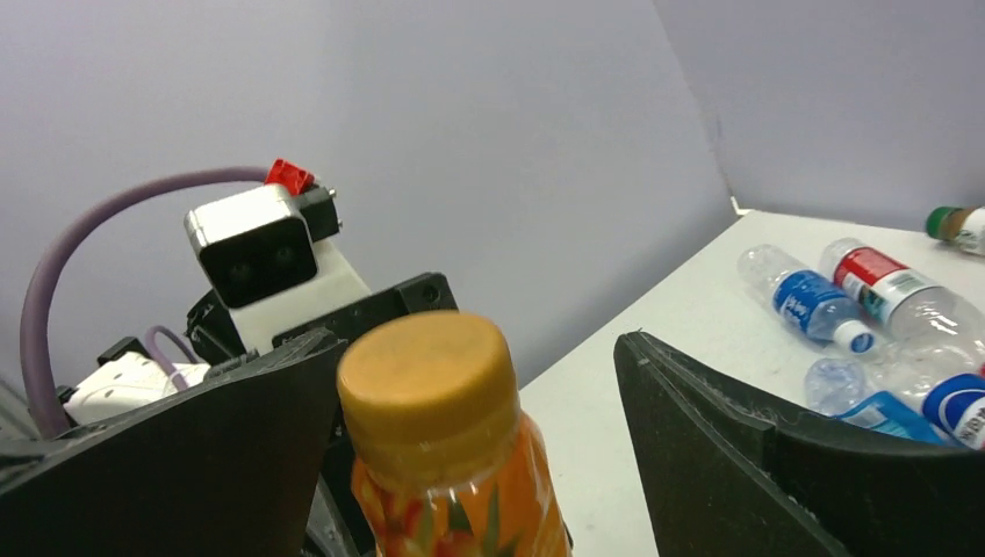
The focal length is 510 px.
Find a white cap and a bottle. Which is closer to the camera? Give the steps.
White cap: pixel (853, 333), depth ≈ 51.5 cm
Bottle: pixel (798, 293), depth ≈ 57.7 cm
Comparison: 51.5 < 57.7
Answer: white cap
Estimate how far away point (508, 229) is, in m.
0.78
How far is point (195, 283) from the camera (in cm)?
64.3
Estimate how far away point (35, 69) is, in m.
0.54
